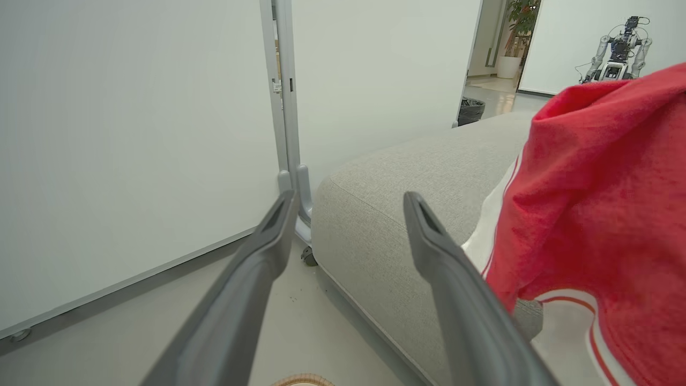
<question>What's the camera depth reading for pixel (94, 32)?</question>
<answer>The camera is 43.3 centimeters from pixel (94, 32).</answer>
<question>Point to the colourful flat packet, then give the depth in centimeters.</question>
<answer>The camera can't see the colourful flat packet from here.</answer>
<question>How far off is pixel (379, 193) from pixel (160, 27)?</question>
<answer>Just about 52.9 centimeters.</answer>
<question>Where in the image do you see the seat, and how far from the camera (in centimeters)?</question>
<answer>(407, 176), 50.7 centimeters</answer>
